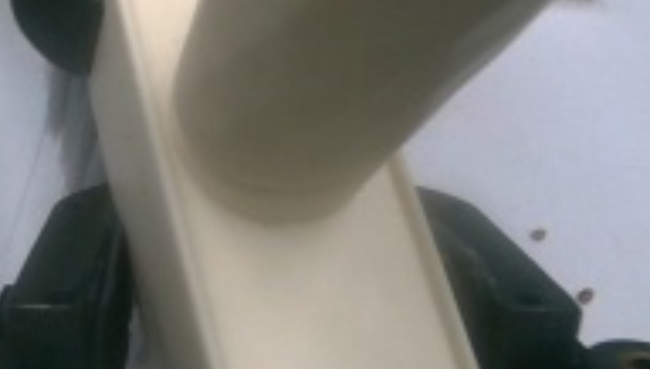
How far off is the surface at (384, 306) from whoever took this picture? (Unit: millimeters)
About 82 millimeters
how about the surface at (475, 340), is it farther than 200 millimeters from the camera
No
Which sits closer to the camera, the surface at (465, 275) or the surface at (428, 143), in this frame?
The surface at (465, 275)
How much is the distance from the surface at (465, 275) to the surface at (384, 306)? (Unit: millimeters)
About 14 millimeters
Quick sanity check: the surface at (245, 120) more than 30 millimeters out from the camera?
Yes
Estimate how far the surface at (245, 120) lies from the surface at (428, 143) in the physical scene. (Unit: millimeters)
About 214 millimeters
Less than 100 millimeters between the lens and the surface at (570, 177)?
No
Distance of the surface at (536, 238) from camera < 100 millimeters?
No
